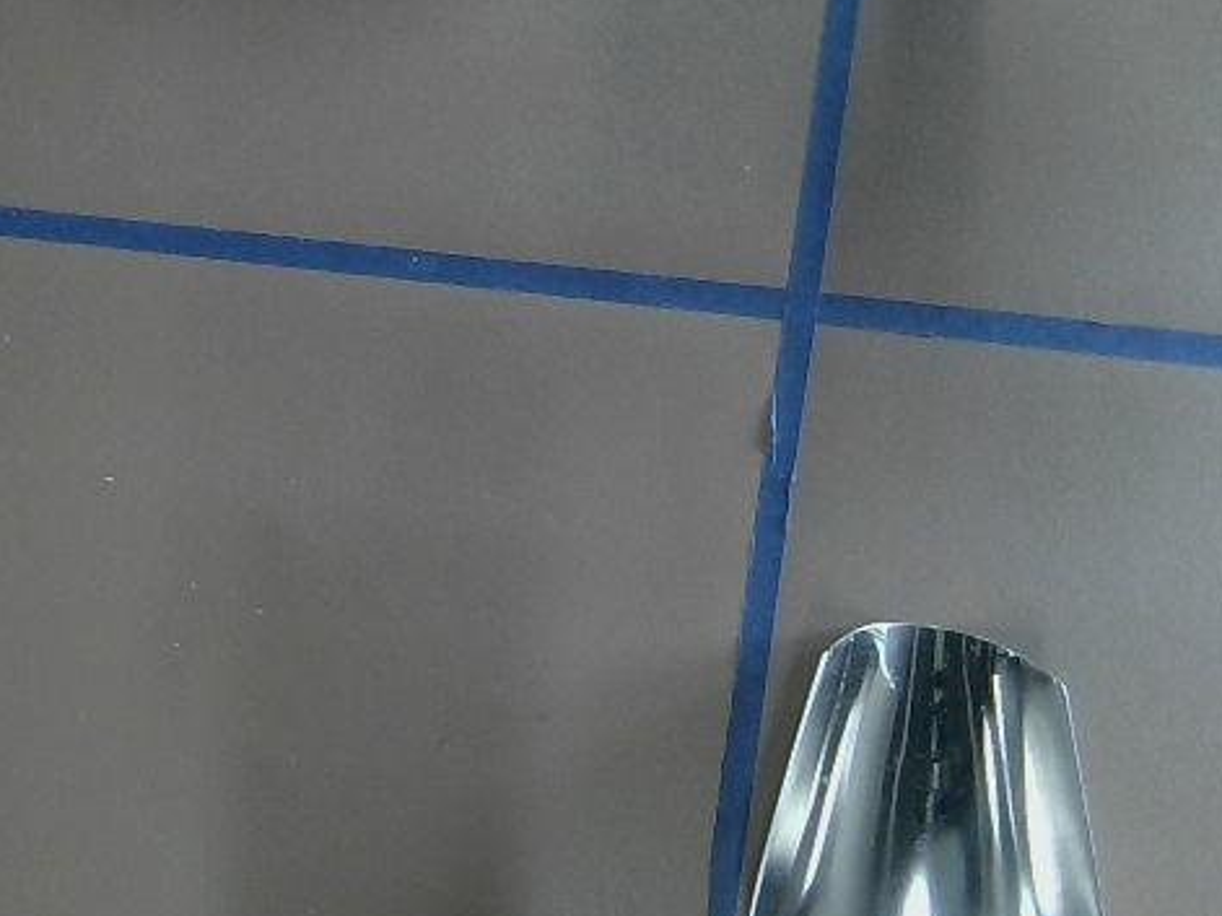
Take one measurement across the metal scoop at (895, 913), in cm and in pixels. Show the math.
Physical span ≈ 10.0 cm
Edges: (748, 913), (1101, 913)
Span in the image = 1101 - 748 = 353 px
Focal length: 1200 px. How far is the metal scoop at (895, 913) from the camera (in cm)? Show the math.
Distance from the camera = focal length · physical span / span in the image = 1200 · 10.0 / 353 = 34.0 cm
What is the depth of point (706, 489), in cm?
37.5
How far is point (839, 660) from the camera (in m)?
0.36
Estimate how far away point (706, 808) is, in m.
0.37
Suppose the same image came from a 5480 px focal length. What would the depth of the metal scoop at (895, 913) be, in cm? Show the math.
Distance from the camera = focal length · physical span / span in the image = 5480 · 10.0 / 353 = 155.2 cm
